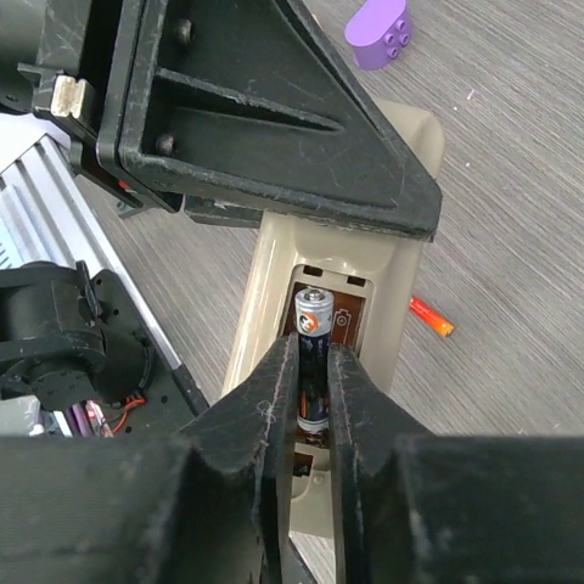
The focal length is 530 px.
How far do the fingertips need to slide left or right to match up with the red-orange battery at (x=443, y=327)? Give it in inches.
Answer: 3.5 in to the right
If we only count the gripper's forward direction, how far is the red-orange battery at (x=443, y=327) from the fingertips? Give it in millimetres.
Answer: Approximately 142 mm
